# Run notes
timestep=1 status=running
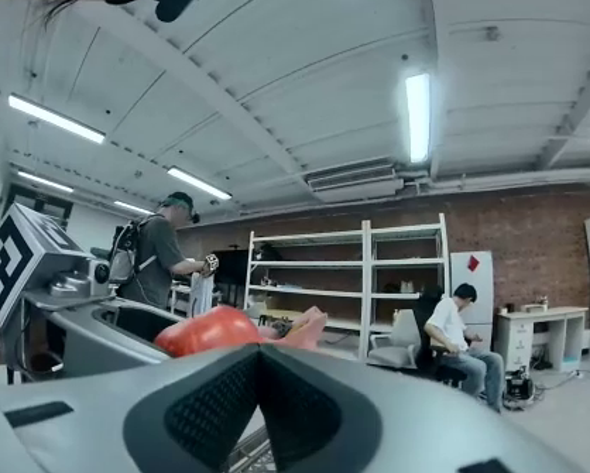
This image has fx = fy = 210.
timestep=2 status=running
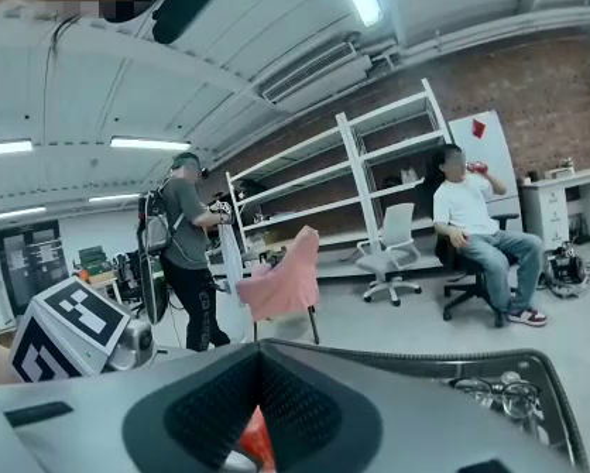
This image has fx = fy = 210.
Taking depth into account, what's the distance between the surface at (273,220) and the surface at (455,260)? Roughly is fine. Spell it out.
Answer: Two hundred centimetres
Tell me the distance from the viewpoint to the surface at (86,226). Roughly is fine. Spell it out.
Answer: Three hundred fifty-three centimetres
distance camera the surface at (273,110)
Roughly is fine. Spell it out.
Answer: Two hundred ninety centimetres
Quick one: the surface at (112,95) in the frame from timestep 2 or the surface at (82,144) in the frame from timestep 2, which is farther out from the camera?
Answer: The surface at (82,144) in the frame from timestep 2
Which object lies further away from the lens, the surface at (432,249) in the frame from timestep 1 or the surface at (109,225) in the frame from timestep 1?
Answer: The surface at (109,225) in the frame from timestep 1
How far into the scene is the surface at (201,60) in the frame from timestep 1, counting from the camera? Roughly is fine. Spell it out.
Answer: One hundred twenty-five centimetres
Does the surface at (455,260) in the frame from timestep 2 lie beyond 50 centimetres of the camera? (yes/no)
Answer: Yes
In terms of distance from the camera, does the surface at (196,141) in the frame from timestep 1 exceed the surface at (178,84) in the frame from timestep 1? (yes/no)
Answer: Yes
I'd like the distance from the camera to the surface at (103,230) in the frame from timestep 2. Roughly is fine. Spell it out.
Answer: Three hundred eighty centimetres
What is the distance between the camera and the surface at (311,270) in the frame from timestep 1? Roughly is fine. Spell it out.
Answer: Three hundred thirty-four centimetres
